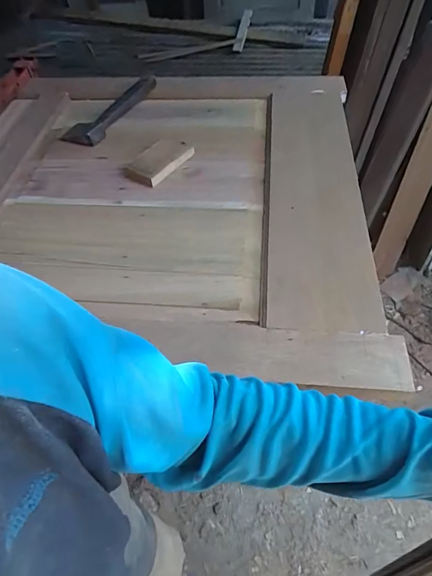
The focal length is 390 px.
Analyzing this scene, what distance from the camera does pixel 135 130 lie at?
103.2 centimetres

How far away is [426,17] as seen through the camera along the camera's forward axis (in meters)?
1.33

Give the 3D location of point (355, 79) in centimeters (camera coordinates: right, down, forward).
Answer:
(50.3, -75.5, 144.9)

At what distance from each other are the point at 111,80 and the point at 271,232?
769 mm

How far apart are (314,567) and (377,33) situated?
1700mm

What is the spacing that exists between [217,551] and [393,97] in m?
1.69

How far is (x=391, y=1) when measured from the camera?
1256 millimetres

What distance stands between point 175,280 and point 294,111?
705 mm

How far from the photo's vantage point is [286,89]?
44.91 inches

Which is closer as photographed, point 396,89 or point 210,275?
point 210,275

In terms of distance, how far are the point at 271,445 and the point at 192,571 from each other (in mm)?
1099

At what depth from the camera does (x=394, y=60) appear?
140.7cm

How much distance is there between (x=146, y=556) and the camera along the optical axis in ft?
1.87

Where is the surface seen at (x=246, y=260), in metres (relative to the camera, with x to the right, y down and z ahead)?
(0.059, -0.052, 0.754)

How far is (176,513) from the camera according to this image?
1.25 m

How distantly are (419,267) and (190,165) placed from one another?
1364 mm

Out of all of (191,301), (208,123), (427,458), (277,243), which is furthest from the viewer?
(208,123)

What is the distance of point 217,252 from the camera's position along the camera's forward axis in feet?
2.50

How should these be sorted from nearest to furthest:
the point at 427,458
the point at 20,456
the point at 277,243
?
1. the point at 20,456
2. the point at 427,458
3. the point at 277,243

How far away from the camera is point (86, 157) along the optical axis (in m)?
1.02

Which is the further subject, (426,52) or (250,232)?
(426,52)

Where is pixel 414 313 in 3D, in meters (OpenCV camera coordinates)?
(0.866, 0.111, 1.737)

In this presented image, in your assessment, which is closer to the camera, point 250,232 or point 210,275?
point 210,275
